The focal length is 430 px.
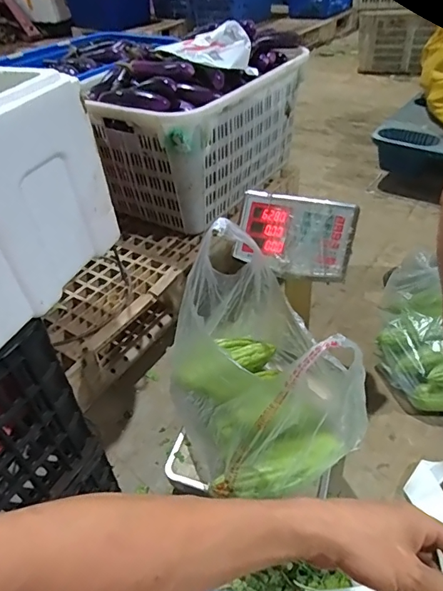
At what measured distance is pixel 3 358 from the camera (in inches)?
17.57

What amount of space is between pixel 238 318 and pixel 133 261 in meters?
0.48

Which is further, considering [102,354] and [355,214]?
[102,354]

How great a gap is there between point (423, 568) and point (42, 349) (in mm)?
431

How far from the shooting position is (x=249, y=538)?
1.064 feet

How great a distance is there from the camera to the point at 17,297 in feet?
1.41

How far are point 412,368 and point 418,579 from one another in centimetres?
66.0

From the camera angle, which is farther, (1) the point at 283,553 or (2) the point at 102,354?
(2) the point at 102,354

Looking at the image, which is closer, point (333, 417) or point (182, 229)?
point (333, 417)

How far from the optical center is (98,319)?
3.361 ft

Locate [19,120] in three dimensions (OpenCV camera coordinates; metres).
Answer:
(-0.182, -0.158, 0.387)

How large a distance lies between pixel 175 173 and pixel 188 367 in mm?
567

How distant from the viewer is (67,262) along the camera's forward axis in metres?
0.49

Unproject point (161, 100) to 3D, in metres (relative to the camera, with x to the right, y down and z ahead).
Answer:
(-0.146, -0.476, 1.051)

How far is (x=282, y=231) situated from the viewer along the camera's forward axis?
0.89 metres

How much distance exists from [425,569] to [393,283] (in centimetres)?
79.3

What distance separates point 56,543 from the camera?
27.6cm

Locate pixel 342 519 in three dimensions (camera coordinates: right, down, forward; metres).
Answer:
(0.095, 0.176, 0.339)

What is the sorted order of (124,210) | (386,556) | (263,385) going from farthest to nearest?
(124,210) > (263,385) > (386,556)

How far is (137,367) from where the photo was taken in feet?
3.56

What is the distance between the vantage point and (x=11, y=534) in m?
0.27

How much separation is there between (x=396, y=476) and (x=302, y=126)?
1.72m

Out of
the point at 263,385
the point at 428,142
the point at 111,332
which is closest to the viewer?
the point at 263,385
